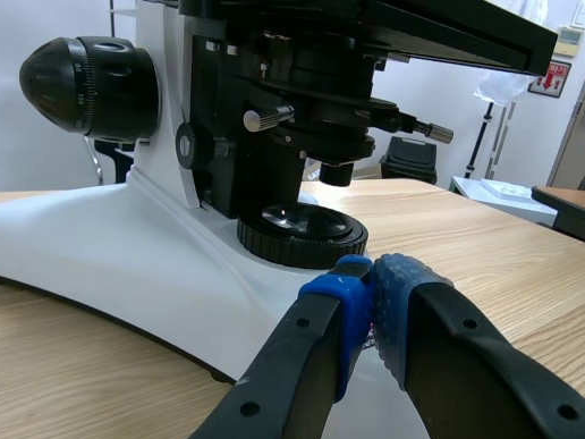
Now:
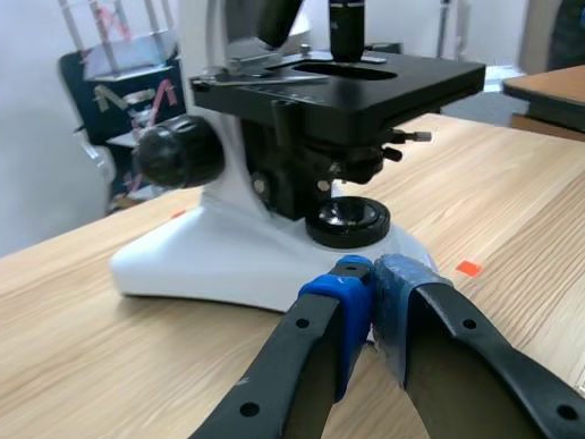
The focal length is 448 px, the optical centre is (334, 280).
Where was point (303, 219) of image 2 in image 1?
[237, 218]
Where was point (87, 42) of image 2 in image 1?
hidden
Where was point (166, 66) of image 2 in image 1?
hidden
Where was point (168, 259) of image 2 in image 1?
[37, 228]
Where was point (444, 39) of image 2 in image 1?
[478, 152]
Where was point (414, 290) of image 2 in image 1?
on the gripper
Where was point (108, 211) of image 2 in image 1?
hidden
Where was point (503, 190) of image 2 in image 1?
[525, 279]
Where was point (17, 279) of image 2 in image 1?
out of view
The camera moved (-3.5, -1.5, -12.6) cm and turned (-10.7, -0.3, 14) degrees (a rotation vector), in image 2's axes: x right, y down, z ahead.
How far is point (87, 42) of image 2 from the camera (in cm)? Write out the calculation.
In image 1: hidden, so can't triangulate
Depth by eye ≈ 109.6 cm
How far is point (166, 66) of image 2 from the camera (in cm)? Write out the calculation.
In image 1: hidden, so can't triangulate
Depth by eye ≈ 111.5 cm
